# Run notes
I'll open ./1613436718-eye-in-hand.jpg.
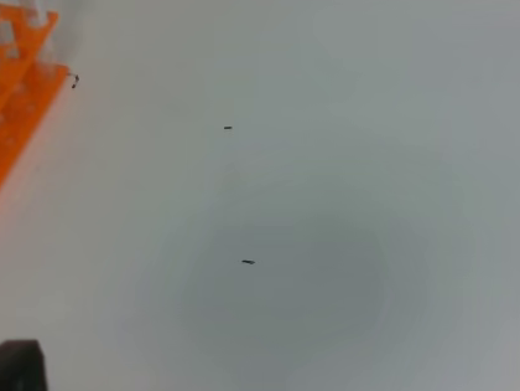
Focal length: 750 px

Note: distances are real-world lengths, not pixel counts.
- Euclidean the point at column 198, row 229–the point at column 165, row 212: 25 millimetres
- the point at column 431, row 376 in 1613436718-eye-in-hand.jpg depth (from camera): 425 millimetres
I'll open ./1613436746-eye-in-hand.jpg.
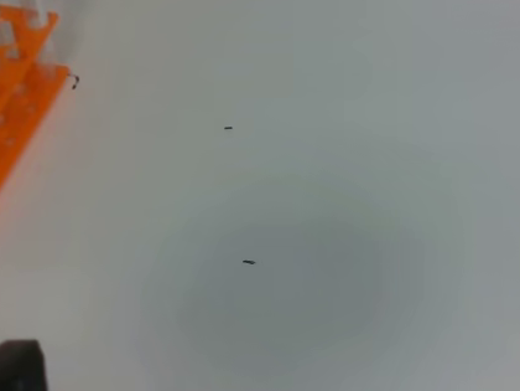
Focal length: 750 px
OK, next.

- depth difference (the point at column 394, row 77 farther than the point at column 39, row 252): 128 millimetres
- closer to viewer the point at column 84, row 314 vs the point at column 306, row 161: The point at column 84, row 314
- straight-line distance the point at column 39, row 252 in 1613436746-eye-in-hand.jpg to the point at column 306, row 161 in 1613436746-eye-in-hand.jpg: 188 millimetres
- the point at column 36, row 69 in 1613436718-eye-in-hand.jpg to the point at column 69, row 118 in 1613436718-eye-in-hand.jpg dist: 40 millimetres
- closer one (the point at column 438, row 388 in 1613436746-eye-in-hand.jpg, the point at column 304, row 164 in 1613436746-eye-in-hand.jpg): The point at column 438, row 388 in 1613436746-eye-in-hand.jpg
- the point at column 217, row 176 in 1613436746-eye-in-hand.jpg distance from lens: 518 millimetres
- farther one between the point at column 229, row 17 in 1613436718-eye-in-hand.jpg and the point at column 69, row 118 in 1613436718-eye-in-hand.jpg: The point at column 229, row 17 in 1613436718-eye-in-hand.jpg
